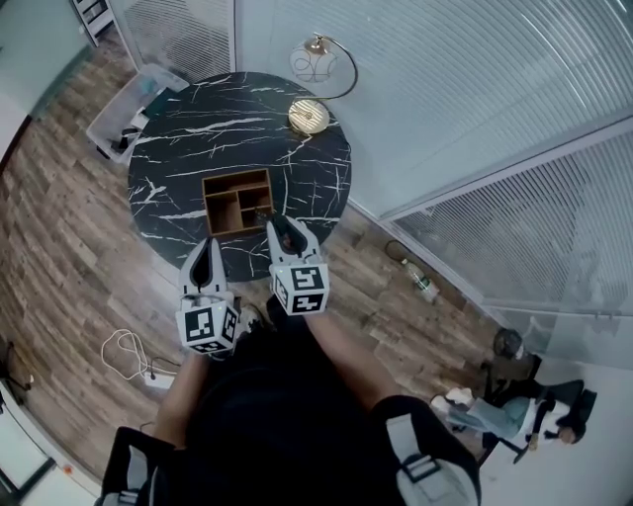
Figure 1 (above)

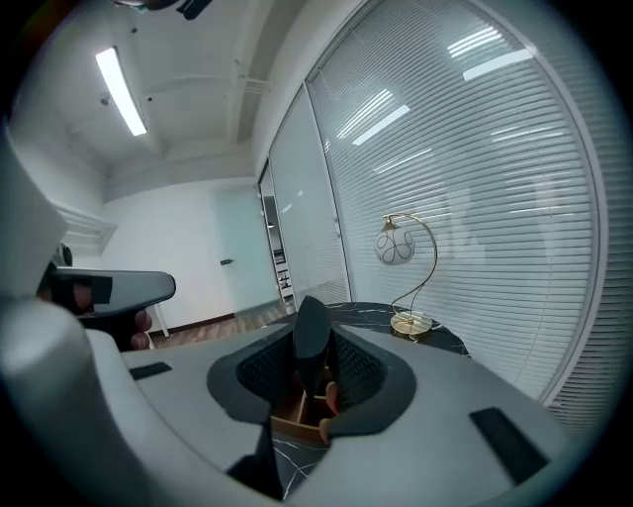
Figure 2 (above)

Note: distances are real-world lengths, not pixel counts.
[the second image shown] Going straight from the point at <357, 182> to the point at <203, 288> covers 276 centimetres.
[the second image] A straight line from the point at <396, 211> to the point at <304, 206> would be 81 centimetres long.
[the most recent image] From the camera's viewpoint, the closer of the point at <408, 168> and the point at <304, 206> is the point at <408, 168>.
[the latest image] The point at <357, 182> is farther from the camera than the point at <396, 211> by 13 centimetres.
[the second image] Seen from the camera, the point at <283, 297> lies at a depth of 286 centimetres.
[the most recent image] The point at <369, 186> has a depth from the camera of 67 centimetres.
